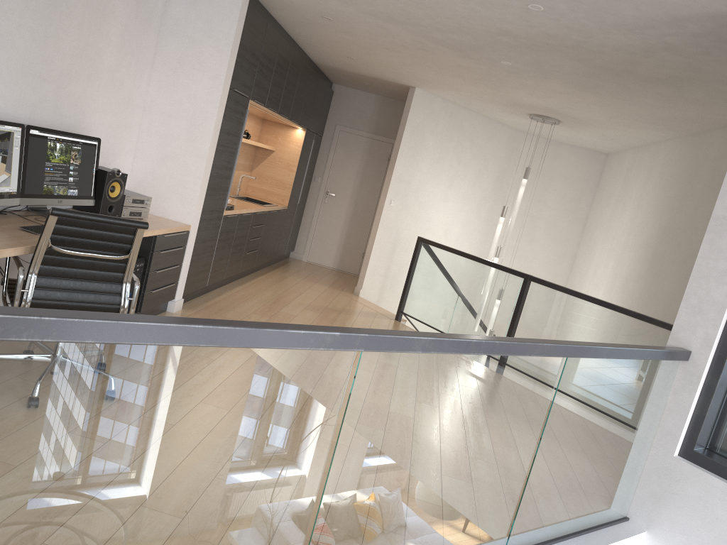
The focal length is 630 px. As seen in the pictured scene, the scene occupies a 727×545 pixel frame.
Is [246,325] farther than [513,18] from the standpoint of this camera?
No

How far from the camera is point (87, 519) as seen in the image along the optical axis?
1.34 metres

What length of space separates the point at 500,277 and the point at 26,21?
448 cm

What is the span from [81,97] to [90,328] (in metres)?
3.52

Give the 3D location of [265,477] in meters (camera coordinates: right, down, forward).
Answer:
(-0.25, 0.52, 1.61)

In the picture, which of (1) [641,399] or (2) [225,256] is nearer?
(1) [641,399]

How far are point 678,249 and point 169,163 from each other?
14.8 feet

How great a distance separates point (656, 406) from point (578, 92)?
11.5 ft

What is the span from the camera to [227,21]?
491cm

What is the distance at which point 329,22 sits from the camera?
5.48m

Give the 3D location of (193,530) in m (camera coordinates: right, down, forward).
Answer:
(-0.41, 0.62, 1.52)

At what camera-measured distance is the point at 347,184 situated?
31.3ft

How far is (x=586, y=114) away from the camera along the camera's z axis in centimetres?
654

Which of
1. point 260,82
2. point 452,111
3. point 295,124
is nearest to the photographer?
point 260,82

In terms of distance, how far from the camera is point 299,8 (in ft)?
17.3

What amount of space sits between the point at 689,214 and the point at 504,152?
3675 millimetres

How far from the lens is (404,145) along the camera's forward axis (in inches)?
309

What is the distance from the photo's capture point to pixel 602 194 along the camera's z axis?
878 centimetres

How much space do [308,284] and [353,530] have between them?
621 cm

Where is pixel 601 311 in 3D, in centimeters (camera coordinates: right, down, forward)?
(204, 33, 539)

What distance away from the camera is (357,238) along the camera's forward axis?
31.6ft

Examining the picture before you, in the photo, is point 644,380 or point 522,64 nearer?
point 644,380

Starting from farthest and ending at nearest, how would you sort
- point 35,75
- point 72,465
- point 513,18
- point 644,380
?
point 513,18 → point 35,75 → point 644,380 → point 72,465
